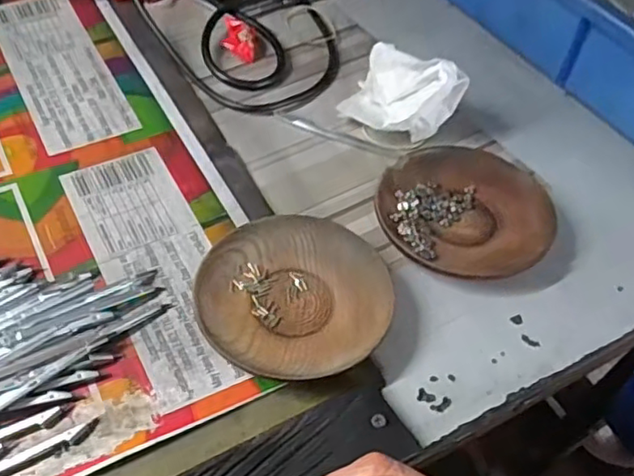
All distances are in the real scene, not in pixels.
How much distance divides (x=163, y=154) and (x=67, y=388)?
19.5 cm

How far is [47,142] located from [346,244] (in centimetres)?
23.8

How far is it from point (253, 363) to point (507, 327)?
6.24 inches

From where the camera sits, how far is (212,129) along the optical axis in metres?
0.468

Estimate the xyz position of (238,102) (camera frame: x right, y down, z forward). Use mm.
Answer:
(-63, -103, 492)

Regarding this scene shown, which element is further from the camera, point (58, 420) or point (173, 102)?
point (173, 102)

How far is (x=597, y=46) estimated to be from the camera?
1.602 feet

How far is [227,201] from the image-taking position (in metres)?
0.420

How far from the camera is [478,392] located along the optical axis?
13.29 inches

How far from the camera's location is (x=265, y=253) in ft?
1.254

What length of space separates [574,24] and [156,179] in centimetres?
33.4

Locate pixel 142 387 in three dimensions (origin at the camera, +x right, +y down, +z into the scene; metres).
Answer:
(-0.098, 0.084, 0.321)

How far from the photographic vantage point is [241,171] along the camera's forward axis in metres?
0.442

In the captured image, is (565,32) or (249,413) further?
(565,32)

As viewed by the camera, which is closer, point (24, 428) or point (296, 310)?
point (24, 428)

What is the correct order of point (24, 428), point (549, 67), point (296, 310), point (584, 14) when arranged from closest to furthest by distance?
point (24, 428) < point (296, 310) < point (584, 14) < point (549, 67)

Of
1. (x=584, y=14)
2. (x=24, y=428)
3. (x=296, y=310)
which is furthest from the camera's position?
(x=584, y=14)

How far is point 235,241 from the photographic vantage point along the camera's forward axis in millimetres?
381

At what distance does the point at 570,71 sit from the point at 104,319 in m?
0.411

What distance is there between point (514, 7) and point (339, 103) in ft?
0.568

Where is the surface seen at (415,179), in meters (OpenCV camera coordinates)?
(0.067, -0.038, 0.434)

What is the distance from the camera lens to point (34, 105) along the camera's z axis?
1.556 ft

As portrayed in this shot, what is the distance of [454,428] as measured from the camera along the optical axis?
12.64 inches
